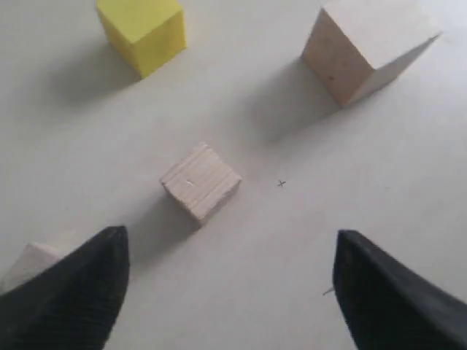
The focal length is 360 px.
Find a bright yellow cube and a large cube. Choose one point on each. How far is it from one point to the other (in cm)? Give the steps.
Bright yellow cube: pixel (144, 29), depth ≈ 32.7 cm
Large cube: pixel (363, 41), depth ≈ 31.2 cm
Offset in the image plane ≈ 19.3 cm
Depth offset = 32.7 - 31.2 = 1.5 cm
Straight-line distance = √(offset in the image plane² + depth offset²) = √(19.3² + 1.5²) = 19.4 cm
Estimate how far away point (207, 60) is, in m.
0.391
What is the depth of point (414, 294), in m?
0.080
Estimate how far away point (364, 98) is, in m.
0.388
